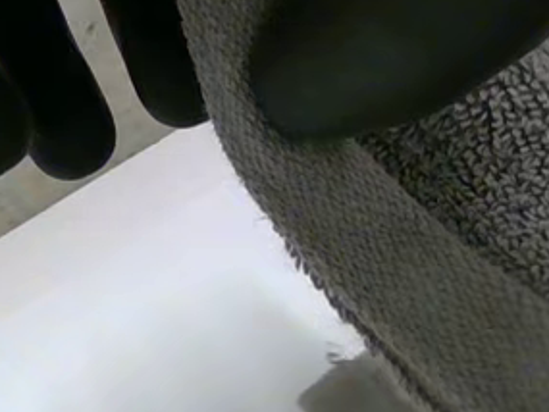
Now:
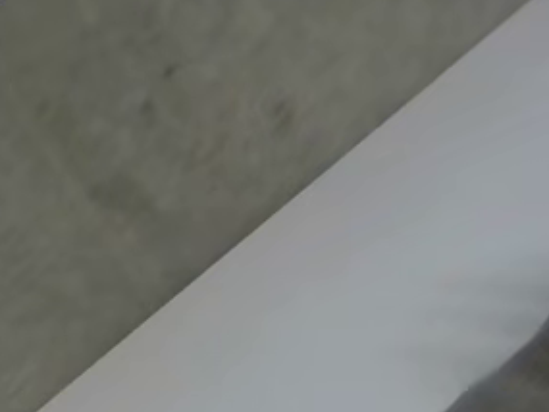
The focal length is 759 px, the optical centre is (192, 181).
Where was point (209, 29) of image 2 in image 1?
out of view
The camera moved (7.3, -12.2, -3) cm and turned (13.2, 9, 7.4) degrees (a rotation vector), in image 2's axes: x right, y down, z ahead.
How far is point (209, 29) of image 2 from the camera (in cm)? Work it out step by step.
In image 1: out of view, so can't triangulate
Depth by eye: about 71.0 cm
